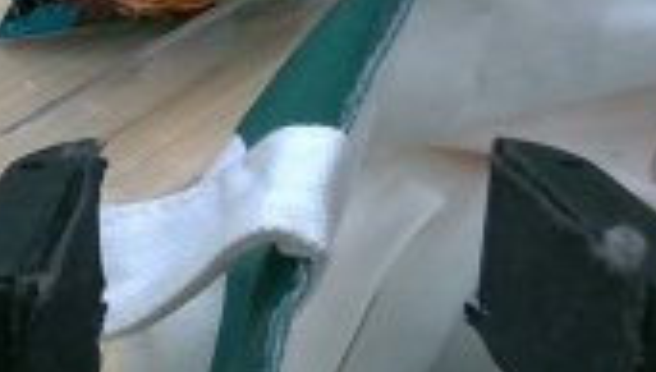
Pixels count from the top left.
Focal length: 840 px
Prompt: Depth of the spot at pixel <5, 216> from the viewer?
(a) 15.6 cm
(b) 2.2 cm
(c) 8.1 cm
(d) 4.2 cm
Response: (c)

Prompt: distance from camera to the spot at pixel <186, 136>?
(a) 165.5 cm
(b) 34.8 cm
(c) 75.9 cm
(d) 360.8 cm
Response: (b)

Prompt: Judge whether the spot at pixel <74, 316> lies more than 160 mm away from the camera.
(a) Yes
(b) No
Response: (b)

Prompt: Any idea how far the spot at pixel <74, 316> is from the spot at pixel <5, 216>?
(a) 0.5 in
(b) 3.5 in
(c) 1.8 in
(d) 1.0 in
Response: (a)

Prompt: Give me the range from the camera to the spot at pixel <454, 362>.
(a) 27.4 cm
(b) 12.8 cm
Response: (a)

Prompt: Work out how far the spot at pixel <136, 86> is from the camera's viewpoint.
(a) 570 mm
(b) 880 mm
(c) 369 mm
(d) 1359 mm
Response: (c)

